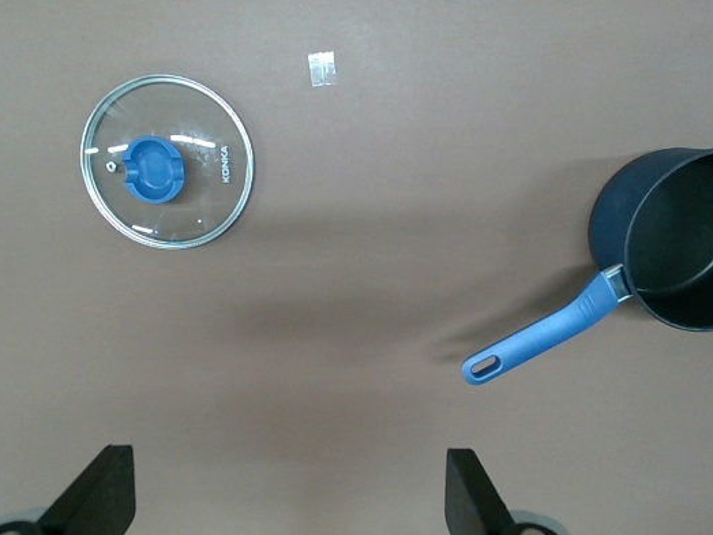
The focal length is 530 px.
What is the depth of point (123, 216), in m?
0.541
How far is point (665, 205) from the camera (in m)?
0.537
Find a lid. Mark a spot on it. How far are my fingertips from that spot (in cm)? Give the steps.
Where the fingertips would meet: pixel (292, 458), depth ≈ 16.4 cm
Lid: pixel (168, 163), depth ≈ 48.3 cm
Forward = object depth - fingertip depth = 48.3 - 16.4 = 31.9 cm
Right of the fingertips ≈ -13.4 cm
Down from the fingertips ≈ -14.9 cm
Distance = √(forward² + right² + down²) = √(31.9² + (-13.4)² + (-14.9)²) = 37.7 cm
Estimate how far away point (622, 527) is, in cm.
63.3
